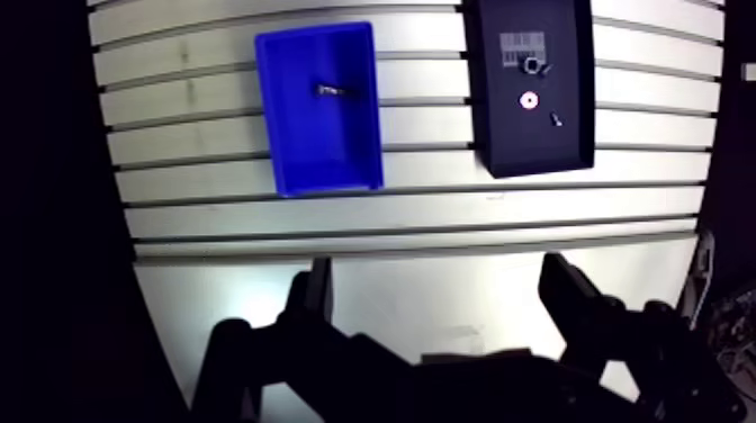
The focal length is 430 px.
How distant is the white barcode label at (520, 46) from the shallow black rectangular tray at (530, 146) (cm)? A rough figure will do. Approximately 11 centimetres
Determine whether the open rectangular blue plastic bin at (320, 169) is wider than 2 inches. Yes
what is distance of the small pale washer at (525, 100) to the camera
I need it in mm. Approximately 429 millimetres
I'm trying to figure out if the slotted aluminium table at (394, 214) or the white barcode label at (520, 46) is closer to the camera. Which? The white barcode label
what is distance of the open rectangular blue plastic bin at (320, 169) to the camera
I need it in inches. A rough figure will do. Approximately 18 inches
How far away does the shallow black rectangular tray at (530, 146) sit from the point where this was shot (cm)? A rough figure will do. Approximately 45 centimetres
